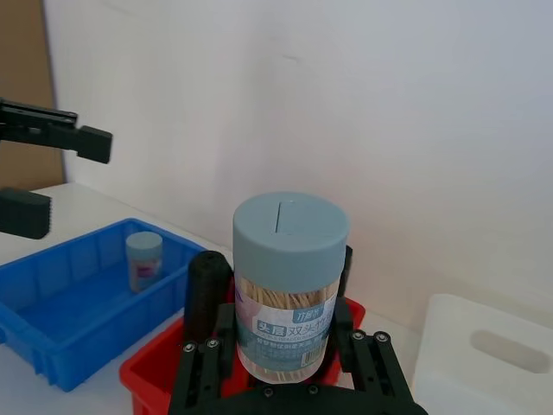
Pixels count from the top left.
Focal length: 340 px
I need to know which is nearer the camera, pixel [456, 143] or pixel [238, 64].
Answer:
pixel [456, 143]
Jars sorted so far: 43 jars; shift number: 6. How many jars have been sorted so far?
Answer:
43 jars
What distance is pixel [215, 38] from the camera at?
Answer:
0.519 m
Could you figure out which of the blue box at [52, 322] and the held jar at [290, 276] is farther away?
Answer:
the blue box
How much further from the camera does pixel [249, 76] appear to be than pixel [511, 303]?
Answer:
0.082 m
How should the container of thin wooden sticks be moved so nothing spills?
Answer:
Keep it upright and grip it gently.
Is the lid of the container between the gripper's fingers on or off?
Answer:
The lid is on.
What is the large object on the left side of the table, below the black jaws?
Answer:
It is a shallow blue plastic tray.
